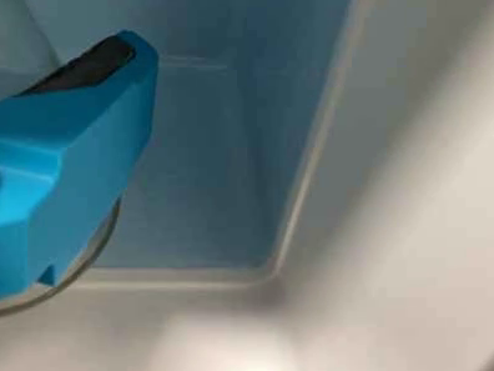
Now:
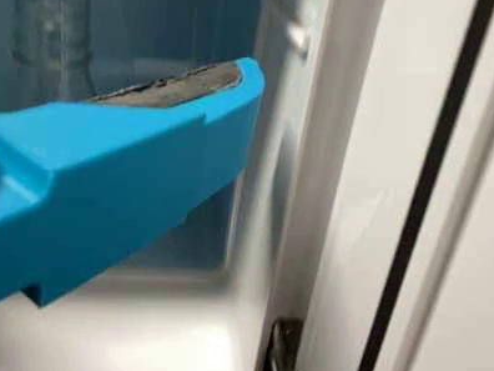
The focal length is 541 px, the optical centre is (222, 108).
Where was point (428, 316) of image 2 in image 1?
out of view
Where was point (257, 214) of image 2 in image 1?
[366, 252]
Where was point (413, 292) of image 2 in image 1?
out of view
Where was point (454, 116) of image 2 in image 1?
out of view
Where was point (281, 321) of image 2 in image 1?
out of view
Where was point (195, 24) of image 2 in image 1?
out of view
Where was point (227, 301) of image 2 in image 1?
[282, 324]
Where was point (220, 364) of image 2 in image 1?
out of view
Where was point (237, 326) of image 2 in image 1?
out of view
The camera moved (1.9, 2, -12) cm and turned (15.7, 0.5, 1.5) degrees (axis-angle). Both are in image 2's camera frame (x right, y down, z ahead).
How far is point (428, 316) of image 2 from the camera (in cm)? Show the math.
Same point in image 1: out of view, so can't triangulate
Depth by eye ≈ 15.3 cm
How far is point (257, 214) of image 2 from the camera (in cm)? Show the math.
Same point in image 1: (366, 252)
Lens distortion: small
With the camera's turn undone = (366, 252) rotated by (-15.7, -0.5, -1.5) degrees = (384, 423)
Disparity in y = 423 - 214 = 209 px
Pixels from centre = 423 - 108 = 315 px
Depth = (focal length × move down - pixels from centre × move ahead) / disparity = (541 × 2 - 315 × (-12)) / 209 = (1082 - (-3780)) / 209 = 4862 / 209 = 23.3 cm
